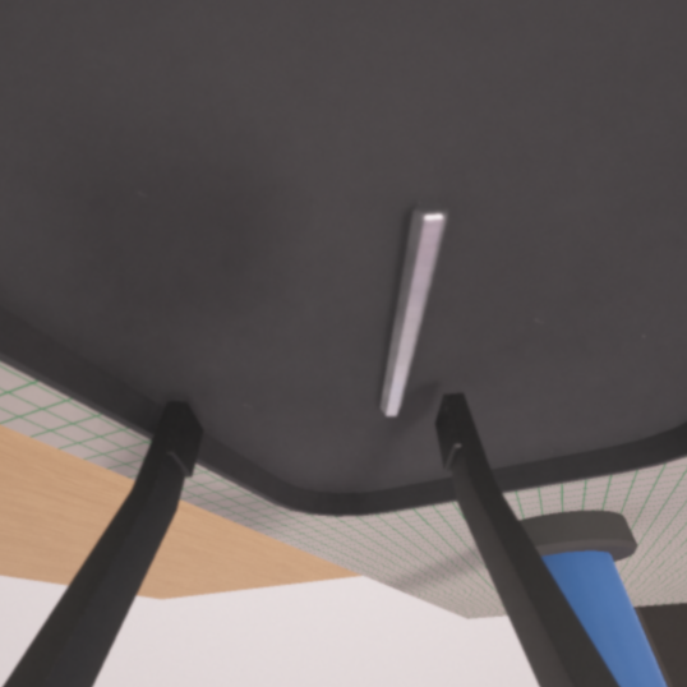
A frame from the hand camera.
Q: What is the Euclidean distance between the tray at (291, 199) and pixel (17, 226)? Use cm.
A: 5.5 centimetres
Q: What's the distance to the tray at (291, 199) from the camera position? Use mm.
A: 75 millimetres
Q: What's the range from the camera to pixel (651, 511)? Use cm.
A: 25.7 centimetres
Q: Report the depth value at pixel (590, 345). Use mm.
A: 114 millimetres
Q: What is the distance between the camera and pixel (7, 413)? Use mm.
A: 135 millimetres
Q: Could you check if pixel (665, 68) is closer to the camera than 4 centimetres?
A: no
